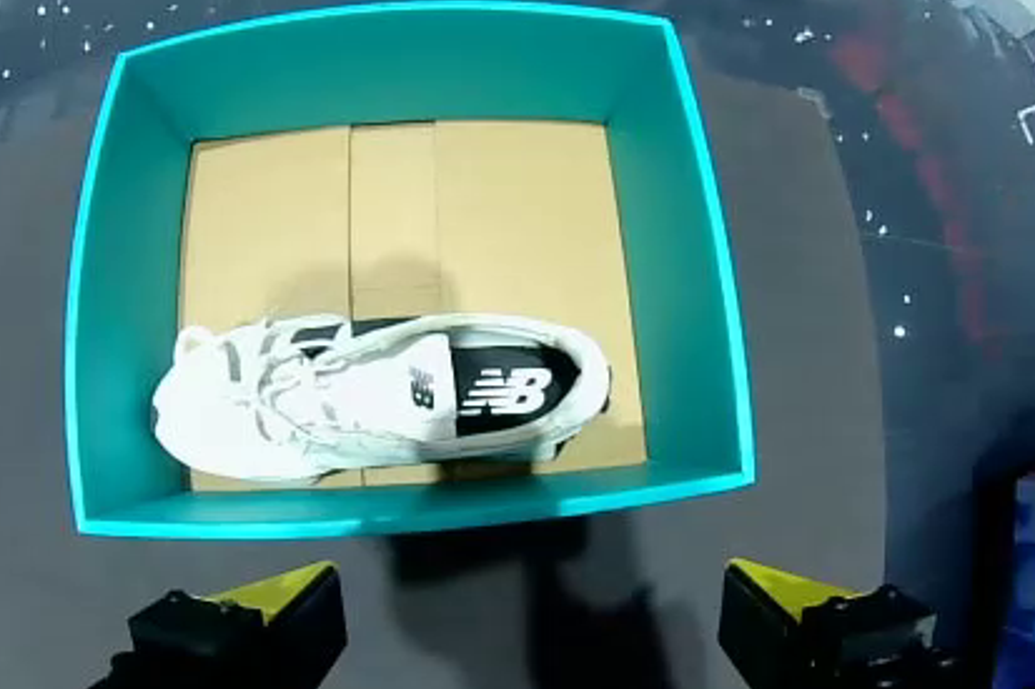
Question: Rotate this image 180 degrees: would the teal shoebox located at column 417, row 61 then appear lower than the shoe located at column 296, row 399?
Answer: Yes

Question: Suppose you tipped the photo onto its side so its top edge faced right. Which of the teal shoebox or the shoe would sit nearer the right edge?
Answer: The teal shoebox

Question: Which image half, right or left, should the arm drop a lid in so it shares a side with the shoe?
Answer: Left

